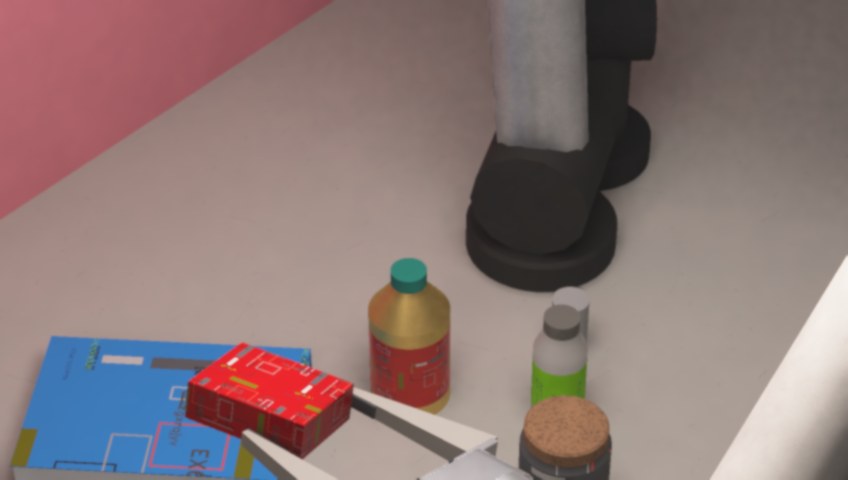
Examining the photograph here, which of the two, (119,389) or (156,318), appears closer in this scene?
(119,389)

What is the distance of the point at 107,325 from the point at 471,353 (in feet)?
1.07

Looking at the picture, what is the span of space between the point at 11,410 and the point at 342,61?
57.7 cm

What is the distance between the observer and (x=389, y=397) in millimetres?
1672

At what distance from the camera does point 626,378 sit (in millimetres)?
1721

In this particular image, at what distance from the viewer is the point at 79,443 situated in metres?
1.62

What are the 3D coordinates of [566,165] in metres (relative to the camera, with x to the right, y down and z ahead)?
(0.124, -0.065, 1.729)

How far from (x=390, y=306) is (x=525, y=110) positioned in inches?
8.62

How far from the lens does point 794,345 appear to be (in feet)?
3.78

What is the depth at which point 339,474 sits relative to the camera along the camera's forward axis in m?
1.64

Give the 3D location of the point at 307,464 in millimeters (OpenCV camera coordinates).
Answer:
(-72, 139, 1229)

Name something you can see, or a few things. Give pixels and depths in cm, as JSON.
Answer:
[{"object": "bottle", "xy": [410, 339], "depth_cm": 162.2}, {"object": "jar", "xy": [565, 440], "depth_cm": 150.7}]

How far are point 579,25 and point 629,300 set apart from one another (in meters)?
0.27

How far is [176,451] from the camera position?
1.62 metres

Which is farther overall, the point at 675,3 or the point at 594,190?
the point at 675,3

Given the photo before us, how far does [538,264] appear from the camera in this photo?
1784 mm

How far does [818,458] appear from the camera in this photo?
111.2 centimetres

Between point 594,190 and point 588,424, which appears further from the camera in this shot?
point 594,190
